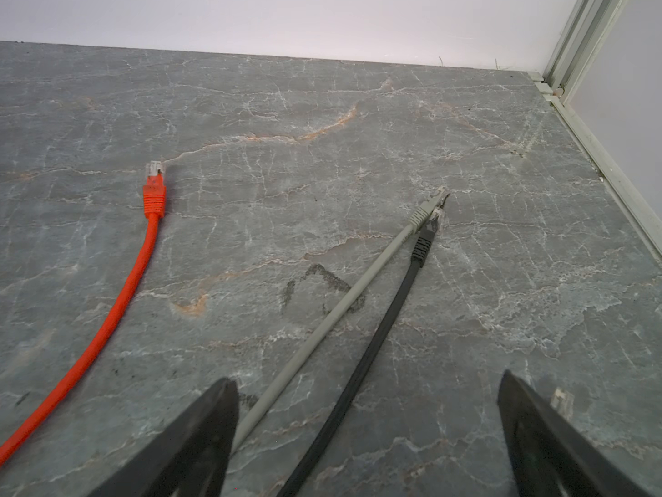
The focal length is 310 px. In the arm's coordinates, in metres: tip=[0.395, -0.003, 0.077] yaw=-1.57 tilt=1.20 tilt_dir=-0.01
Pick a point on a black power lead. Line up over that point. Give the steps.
Black power lead: at (307, 463)
Going straight down, the gripper lands at: (361, 435)
Error right in the image ≈ -0.023 m
Error up in the image ≈ -0.010 m
Image right, in the arm's axes = (cos(yaw), sin(yaw)) = (cos(-1.57), sin(-1.57)) = (0.001, -1.000)
Image up, in the arm's axes = (-sin(yaw), cos(yaw)) = (1.000, 0.001)
Move = error right × image right + error up × image up = -0.023 × (0.001, -1.000) + (-0.010) × (1.000, 0.001) = (-0.010, 0.023) m
Target = tip + move = (0.395, -0.003) + (-0.010, 0.023) = (0.385, 0.020) m
Length of the move = √((-0.010)² + 0.023²) = 0.025 m
Lined up before the move (within 0.02 m)? 0.025 ≥ 0.02, so no
